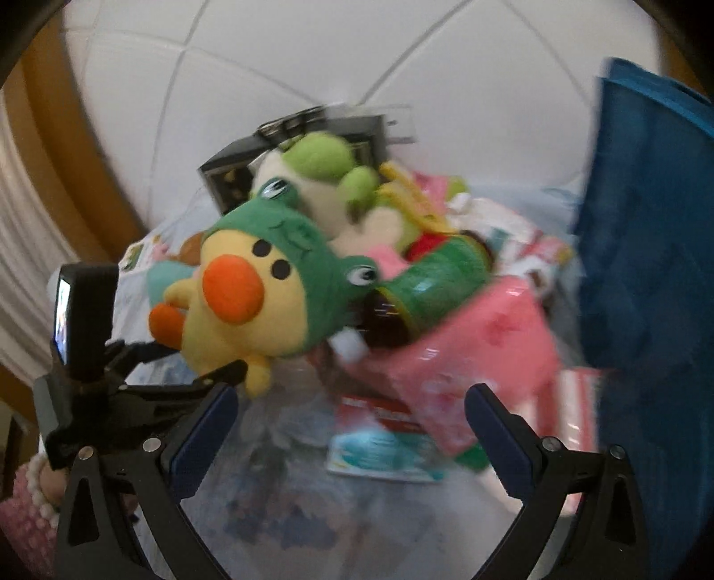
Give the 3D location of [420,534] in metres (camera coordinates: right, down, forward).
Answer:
(0.054, 0.182, 0.155)

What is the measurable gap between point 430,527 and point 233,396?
186mm

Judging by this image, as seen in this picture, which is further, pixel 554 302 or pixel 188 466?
pixel 554 302

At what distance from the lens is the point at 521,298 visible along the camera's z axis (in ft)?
0.519

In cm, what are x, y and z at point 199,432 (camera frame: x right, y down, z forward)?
(-4.9, 4.2, 7.2)

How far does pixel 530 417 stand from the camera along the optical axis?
0.155 metres

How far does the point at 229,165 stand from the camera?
0.291 meters

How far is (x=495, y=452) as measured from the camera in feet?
0.248

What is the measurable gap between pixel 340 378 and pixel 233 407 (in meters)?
0.173

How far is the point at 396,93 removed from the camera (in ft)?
1.035

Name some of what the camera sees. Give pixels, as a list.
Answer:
- green cylinder (437,281)
- blue bin (652,268)
- pink packet (473,344)
- duck (250,308)

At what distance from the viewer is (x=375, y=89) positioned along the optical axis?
1.003 ft

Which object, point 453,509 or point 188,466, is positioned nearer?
point 188,466

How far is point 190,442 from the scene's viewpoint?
6.6 cm

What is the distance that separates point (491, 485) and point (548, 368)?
10.0 cm

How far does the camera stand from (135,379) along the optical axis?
33.3 centimetres

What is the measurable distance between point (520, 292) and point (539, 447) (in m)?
0.124

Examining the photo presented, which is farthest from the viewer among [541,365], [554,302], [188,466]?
[554,302]
